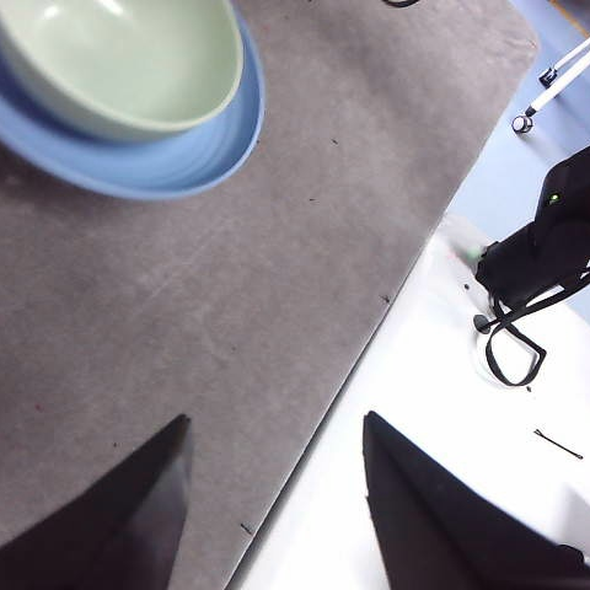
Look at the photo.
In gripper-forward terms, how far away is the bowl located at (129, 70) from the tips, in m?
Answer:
Around 0.361 m to go.
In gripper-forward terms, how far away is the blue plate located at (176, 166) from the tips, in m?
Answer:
Around 0.323 m to go.
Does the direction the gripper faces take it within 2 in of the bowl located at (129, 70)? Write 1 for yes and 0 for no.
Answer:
0
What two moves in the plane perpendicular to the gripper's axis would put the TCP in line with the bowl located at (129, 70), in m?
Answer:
Move 0.117 m left and 0.082 m up.
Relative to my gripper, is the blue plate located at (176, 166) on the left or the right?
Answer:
My answer: left.
